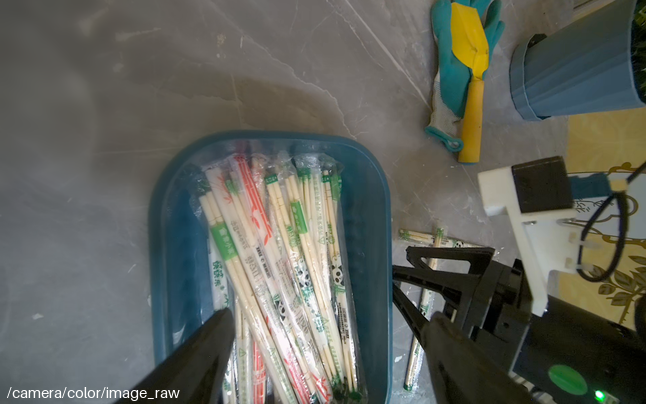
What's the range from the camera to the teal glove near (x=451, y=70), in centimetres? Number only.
28.6
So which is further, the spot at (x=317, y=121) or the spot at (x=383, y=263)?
spot at (x=317, y=121)
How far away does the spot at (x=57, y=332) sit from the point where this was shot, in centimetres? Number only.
15.0
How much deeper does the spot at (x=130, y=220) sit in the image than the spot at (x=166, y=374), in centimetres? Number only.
10.1
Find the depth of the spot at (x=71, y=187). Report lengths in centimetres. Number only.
15.0
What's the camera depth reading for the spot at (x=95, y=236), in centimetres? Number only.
15.6
